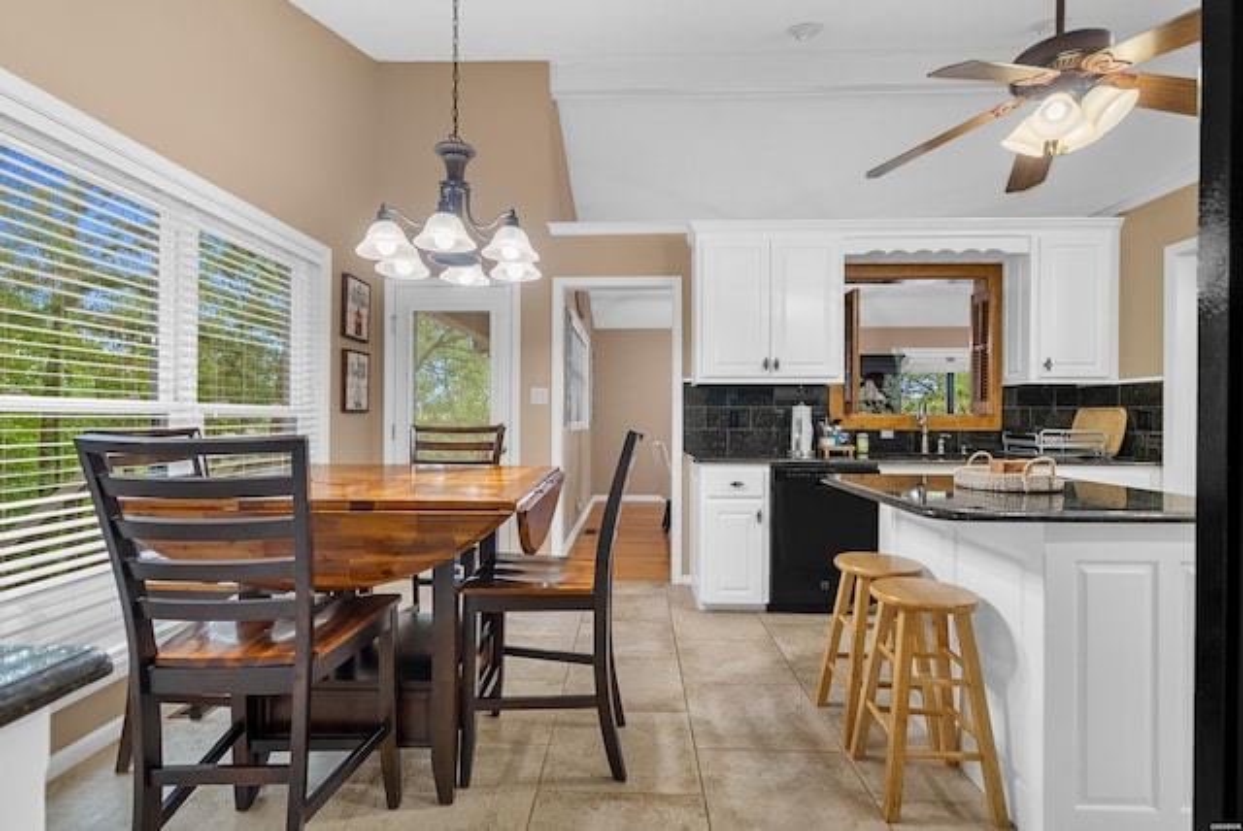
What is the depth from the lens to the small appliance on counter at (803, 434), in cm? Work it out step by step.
Opposite edges: (802, 403), (802, 458)
Actual size across the line of sight ≈ 34.0 cm
Size in pixels = 458 - 403 = 55 px
Focal length ≈ 630 px
Distance from the camera = focal length · actual size / size in pixels = 630 · 34.0 / 55 = 389.5 cm
